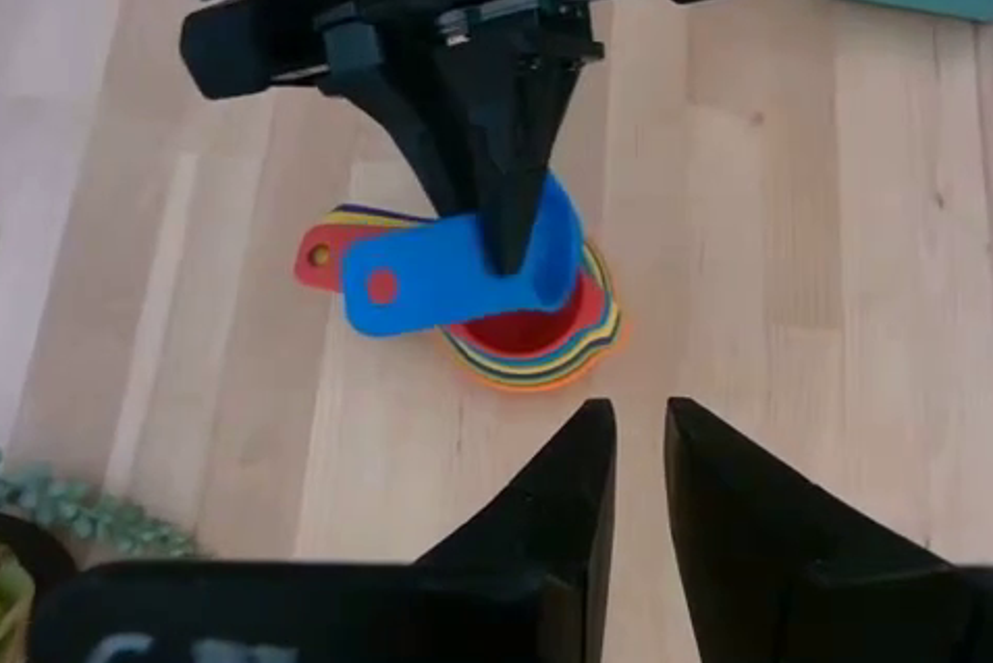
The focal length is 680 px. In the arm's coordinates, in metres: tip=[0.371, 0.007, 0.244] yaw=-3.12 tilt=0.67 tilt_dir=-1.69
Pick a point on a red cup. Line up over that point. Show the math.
Red cup: pixel (510, 333)
Going straight down, the gripper lands at: (541, 491)
Gap right in the picture ≈ -0.019 m
Gap up in the picture ≈ 0.064 m
Picture right, in the arm's axes = (cos(yaw), sin(yaw)) = (cos(-3.12), sin(-3.12)) = (-1.000, -0.022)
Picture up, in the arm's axes = (-sin(yaw), cos(yaw)) = (0.022, -1.000)
Move = gap right × picture right + gap up × picture up = -0.019 × (-1.000, -0.022) + 0.064 × (0.022, -1.000) = (0.020, -0.064) m
Target = tip + move = (0.371, 0.007) + (0.020, -0.064) = (0.391, -0.057) m
Length of the move = √(0.020² + (-0.064)²) = 0.067 m
Lined up to begin with (within 0.02 m)? 0.067 ≥ 0.02, so no
